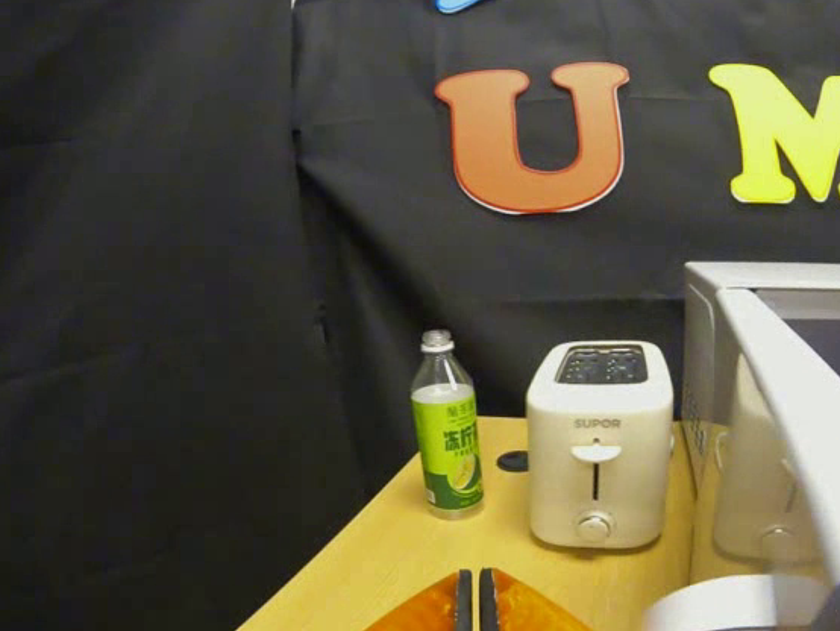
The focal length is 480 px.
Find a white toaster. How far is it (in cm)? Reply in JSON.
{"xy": [599, 387], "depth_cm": 37.2}
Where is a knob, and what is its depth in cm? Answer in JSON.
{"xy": [593, 527], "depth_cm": 36.7}
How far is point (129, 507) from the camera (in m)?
0.503
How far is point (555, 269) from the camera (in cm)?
69.5
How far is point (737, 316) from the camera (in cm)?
25.0
